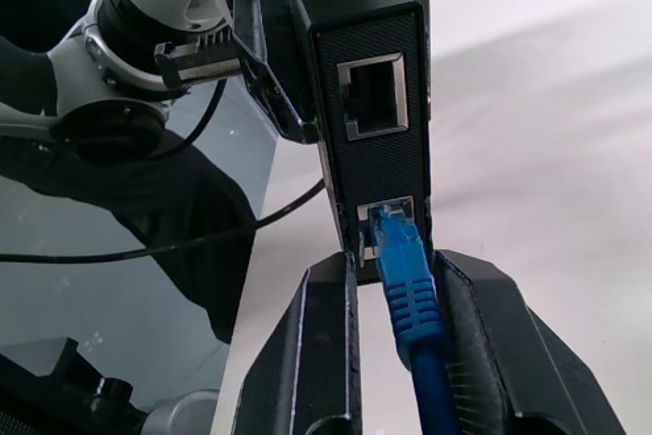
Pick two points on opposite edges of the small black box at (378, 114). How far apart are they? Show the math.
Physical size ≈ 2.1 cm
Edges: (320, 125), (426, 106)
Size in pixels = sqrt((426 - 320)^2 + (125 - 106)^2) = 108 px
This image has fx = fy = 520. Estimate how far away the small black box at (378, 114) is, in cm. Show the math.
Depth = focal length * physical size / size in pixels = 520 * 2.1 / 108 = 10.1 cm
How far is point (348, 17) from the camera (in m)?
0.09
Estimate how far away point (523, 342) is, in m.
0.07
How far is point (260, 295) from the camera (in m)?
0.31
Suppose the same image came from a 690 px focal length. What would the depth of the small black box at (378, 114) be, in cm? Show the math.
Depth = focal length * physical size / size in pixels = 690 * 2.1 / 108 = 13.4 cm
